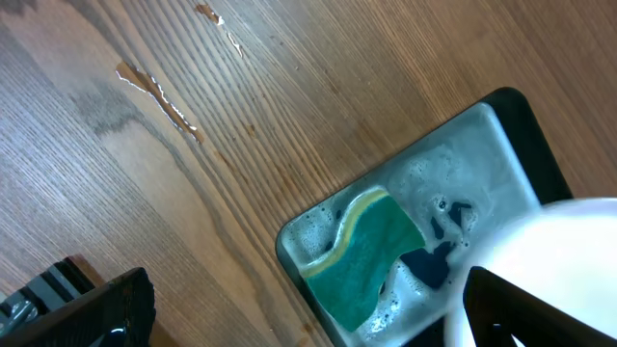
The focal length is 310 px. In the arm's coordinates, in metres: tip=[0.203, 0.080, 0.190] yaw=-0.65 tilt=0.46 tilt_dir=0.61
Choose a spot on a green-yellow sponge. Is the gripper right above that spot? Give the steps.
Green-yellow sponge: at (371, 255)
Spot straight below the gripper: (275, 205)
Gap right in the image ≈ 0.081 m
Gap up in the image ≈ -0.041 m
Image right, in the arm's axes = (cos(yaw), sin(yaw)) = (cos(-0.65), sin(-0.65)) = (0.796, -0.605)
Image up, in the arm's axes = (-sin(yaw), cos(yaw)) = (0.605, 0.796)
Move = gap right × image right + gap up × image up = 0.081 × (0.796, -0.605) + (-0.041) × (0.605, 0.796) = (0.040, -0.082) m
Target = tip + move = (0.203, 0.080) + (0.040, -0.082) = (0.243, -0.002) m
Distance to move = √(0.040² + (-0.082)²) = 0.091 m
Lined up (within 0.02 m)? 0.091 ≥ 0.02, so no
